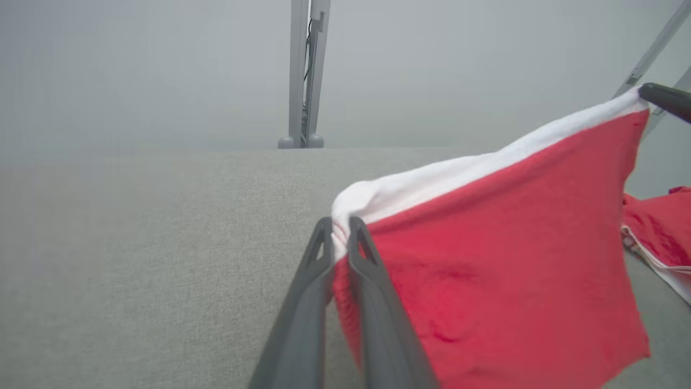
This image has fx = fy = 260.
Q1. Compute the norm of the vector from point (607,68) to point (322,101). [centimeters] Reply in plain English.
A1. The direct distance between point (607,68) and point (322,101) works out to 87.1cm.

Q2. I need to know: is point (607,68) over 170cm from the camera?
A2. No

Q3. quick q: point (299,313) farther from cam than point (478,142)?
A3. No

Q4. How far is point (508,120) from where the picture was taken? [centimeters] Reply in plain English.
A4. The camera's distance to point (508,120) comes out to 80.0cm.

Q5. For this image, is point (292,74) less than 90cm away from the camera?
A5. Yes

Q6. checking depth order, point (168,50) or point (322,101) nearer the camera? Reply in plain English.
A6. Checking point (168,50) against point (322,101), the one with less depth is point (168,50).

